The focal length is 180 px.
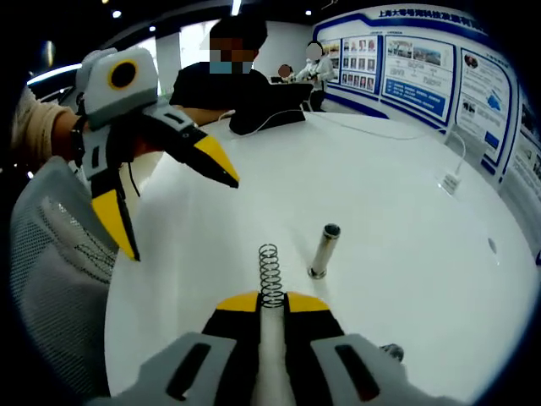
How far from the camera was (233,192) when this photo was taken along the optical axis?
231 millimetres

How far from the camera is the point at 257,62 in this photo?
2984 millimetres

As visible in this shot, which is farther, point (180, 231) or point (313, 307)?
point (180, 231)

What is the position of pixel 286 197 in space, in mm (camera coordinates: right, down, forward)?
(17, -14, 222)

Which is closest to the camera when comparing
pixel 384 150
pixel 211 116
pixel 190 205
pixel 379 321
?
pixel 379 321

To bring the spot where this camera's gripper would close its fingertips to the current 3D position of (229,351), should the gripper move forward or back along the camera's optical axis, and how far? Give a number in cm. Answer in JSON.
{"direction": "back", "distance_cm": 8.1}

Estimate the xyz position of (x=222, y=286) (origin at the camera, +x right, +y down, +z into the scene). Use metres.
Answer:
(-0.043, 0.066, 0.137)

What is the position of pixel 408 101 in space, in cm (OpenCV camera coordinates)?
(169.5, -134.2, 143.2)

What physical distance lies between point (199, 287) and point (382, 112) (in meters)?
2.884

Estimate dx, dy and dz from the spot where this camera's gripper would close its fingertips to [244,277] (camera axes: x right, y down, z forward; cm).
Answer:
(-2.9, -0.3, 1.8)

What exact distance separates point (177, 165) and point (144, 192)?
87mm

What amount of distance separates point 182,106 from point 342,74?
3.351 m

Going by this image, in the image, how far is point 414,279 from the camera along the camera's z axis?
12.8cm

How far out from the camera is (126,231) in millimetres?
91

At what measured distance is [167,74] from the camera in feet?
8.660

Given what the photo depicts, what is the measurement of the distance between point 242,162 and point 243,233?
0.503 feet

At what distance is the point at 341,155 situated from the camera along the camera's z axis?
31.4cm

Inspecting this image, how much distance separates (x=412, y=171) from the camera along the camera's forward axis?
28.5 cm

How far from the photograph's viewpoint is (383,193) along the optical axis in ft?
0.749

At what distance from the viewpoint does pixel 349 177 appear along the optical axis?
257 millimetres

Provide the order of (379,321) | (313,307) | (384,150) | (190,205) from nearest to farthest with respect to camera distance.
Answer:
1. (313,307)
2. (379,321)
3. (190,205)
4. (384,150)

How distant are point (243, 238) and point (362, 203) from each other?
0.507ft

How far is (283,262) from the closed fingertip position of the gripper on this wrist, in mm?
33

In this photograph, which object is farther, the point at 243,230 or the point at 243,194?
the point at 243,194

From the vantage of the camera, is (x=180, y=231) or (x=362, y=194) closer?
(x=180, y=231)

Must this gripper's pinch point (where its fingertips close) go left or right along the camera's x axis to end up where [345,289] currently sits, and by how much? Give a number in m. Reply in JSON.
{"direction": "right", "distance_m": 0.057}

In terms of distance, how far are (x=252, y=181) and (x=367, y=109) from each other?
9.770ft
